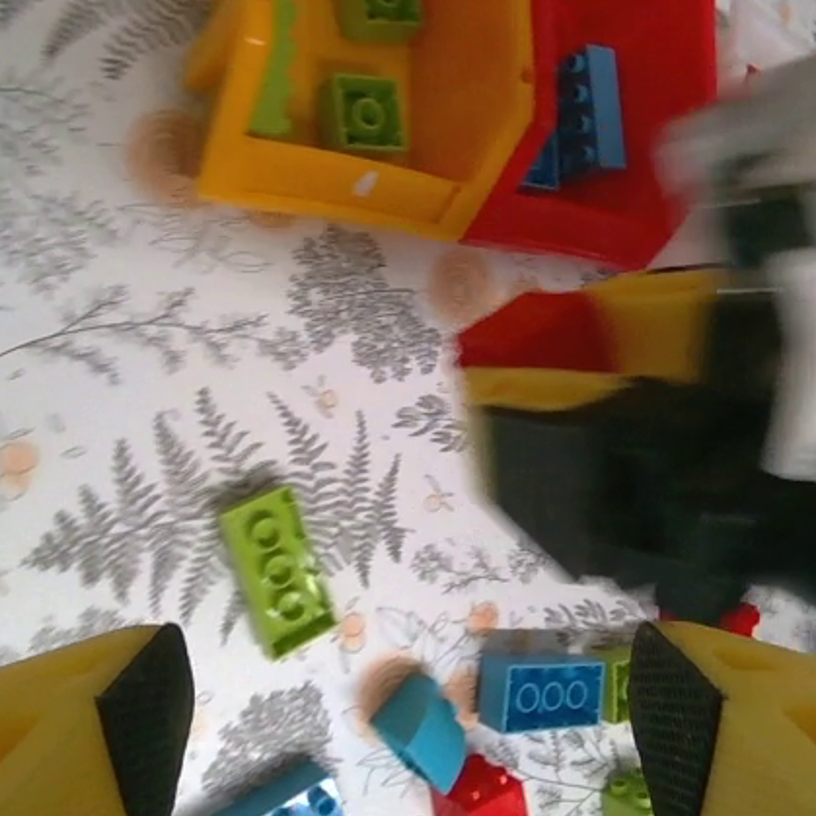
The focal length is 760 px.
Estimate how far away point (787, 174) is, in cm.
13.3
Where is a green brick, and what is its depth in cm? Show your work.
Pixel: (277, 571)
Opposite edges: (250, 494), (303, 645)
Size in pixels = √((303 - 250)² + (645 - 494)²) = 160 px
Actual size ≈ 6.6 cm
Depth = focal length · actual size / size in pixels = 760 · 6.6 / 160 = 31.4 cm
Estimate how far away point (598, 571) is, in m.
0.202
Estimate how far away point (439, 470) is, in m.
0.362
